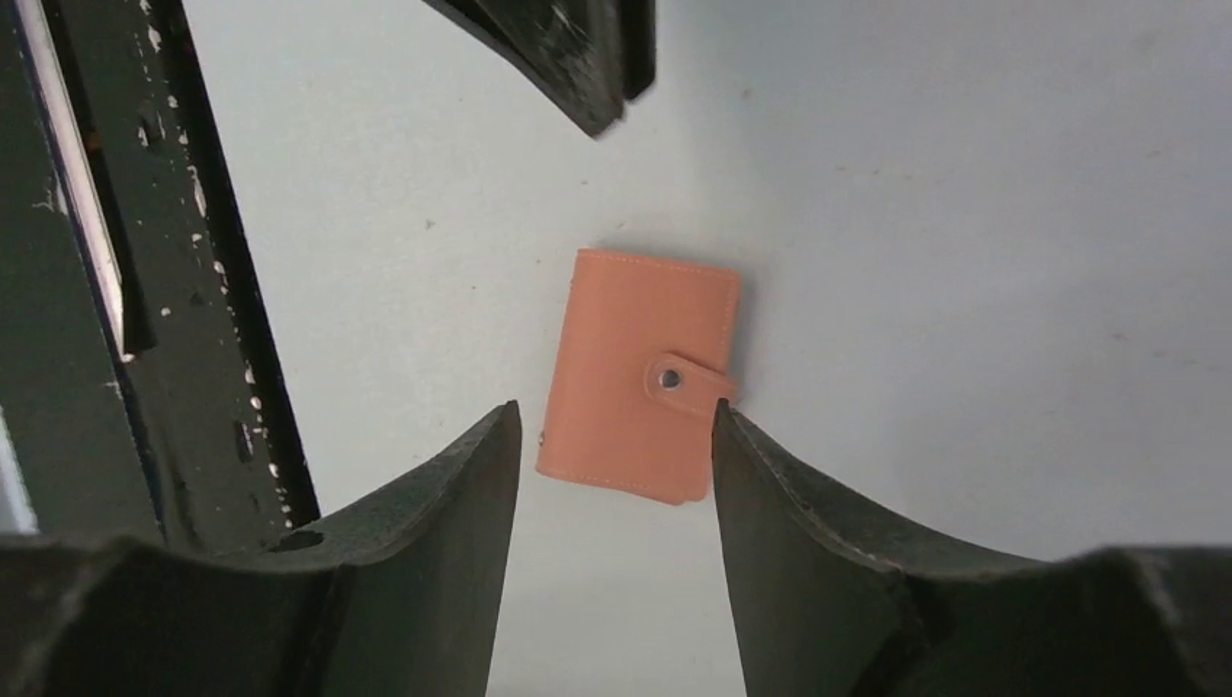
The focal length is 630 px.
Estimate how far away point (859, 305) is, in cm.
29.7
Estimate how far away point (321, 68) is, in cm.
29.4
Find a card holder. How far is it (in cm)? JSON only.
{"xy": [639, 381], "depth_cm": 27.6}
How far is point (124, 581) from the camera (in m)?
0.04
